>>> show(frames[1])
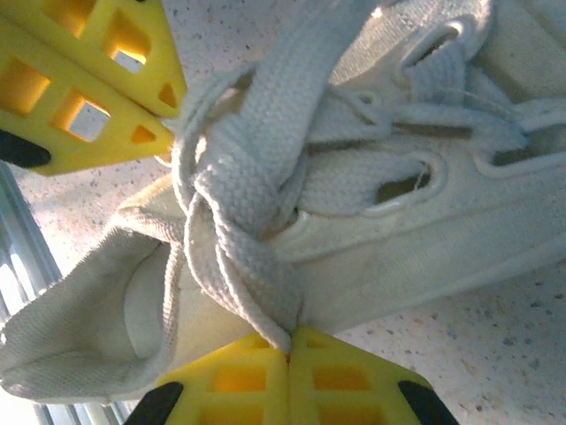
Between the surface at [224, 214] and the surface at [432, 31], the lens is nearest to the surface at [224, 214].
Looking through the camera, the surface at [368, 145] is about 8 centimetres away.
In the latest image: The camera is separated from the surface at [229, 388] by 7 centimetres.
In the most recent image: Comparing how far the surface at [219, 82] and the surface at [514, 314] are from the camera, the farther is the surface at [514, 314].
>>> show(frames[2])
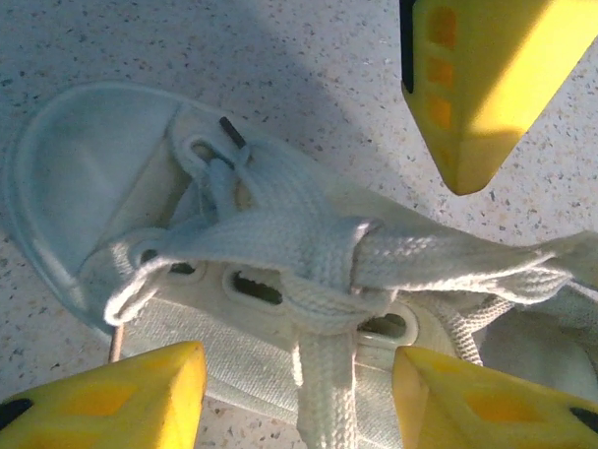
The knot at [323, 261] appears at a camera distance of 8 centimetres.
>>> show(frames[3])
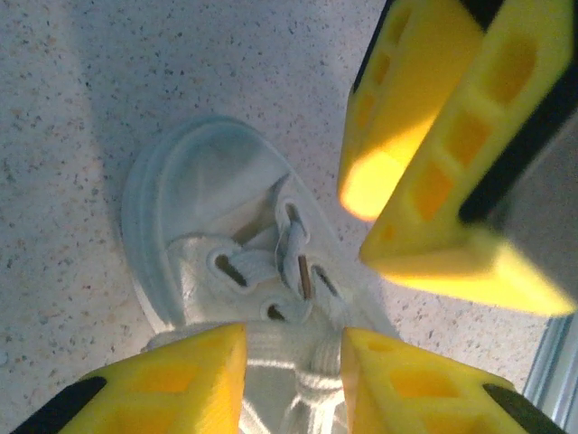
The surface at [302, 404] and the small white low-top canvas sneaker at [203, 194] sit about 9 centimetres from each other.
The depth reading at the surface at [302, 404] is 12 centimetres.
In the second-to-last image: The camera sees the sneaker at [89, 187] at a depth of 12 centimetres.
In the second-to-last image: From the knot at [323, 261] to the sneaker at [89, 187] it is 8 centimetres.
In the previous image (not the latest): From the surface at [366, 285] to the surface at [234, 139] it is 7 centimetres.
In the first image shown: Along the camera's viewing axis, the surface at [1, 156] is 7 centimetres out.
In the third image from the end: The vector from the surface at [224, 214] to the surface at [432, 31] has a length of 8 centimetres.
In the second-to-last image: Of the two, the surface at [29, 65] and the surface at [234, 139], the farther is the surface at [29, 65].
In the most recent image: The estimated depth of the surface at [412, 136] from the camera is 10 centimetres.
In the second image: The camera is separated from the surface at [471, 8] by 8 centimetres.
